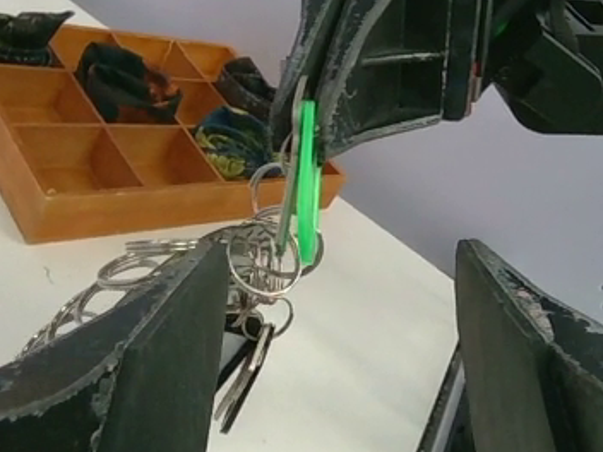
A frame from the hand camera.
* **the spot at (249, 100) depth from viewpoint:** 725 millimetres
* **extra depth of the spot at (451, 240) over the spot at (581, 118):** 518 millimetres
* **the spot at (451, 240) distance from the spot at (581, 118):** 525 millimetres
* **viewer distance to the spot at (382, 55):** 207 millimetres
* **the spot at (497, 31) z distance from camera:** 311 millimetres
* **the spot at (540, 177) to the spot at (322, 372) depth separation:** 198 millimetres
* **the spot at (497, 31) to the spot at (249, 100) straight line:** 443 millimetres
